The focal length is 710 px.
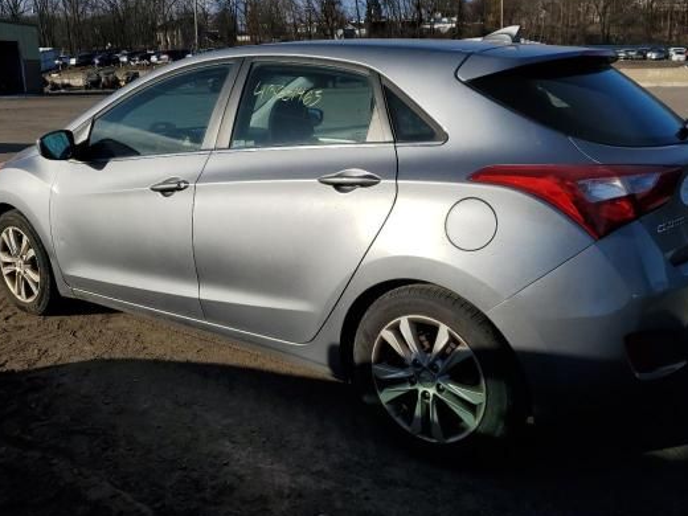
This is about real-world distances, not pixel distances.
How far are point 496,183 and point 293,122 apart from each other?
110cm

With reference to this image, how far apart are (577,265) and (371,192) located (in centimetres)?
83

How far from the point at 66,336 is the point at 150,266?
95 centimetres

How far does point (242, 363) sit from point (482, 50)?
6.69 feet

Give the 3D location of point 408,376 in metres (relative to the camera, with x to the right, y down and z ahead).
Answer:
(0.26, 0.47, 2.86)

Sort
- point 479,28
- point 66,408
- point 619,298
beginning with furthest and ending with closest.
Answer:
1. point 479,28
2. point 66,408
3. point 619,298

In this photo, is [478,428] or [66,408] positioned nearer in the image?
[478,428]

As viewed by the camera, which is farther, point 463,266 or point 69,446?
point 69,446

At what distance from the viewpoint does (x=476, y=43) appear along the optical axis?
10.7 ft

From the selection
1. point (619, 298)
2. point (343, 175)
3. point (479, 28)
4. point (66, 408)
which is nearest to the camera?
point (619, 298)

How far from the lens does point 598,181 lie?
8.10 feet

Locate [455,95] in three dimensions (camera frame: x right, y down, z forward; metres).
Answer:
(0.43, -0.63, 2.76)

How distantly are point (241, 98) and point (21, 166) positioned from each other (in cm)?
175

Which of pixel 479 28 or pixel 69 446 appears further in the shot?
pixel 479 28

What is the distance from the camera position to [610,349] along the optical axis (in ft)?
8.10

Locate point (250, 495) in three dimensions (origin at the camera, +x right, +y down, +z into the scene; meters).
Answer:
(-0.35, 0.89, 2.70)

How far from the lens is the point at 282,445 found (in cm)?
306

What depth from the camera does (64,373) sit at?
375 centimetres

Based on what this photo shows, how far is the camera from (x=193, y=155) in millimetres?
3470

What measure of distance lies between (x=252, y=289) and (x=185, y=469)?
0.82m

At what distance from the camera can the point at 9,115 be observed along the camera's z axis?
25.9 metres

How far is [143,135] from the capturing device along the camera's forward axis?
12.5ft

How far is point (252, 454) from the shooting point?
118 inches
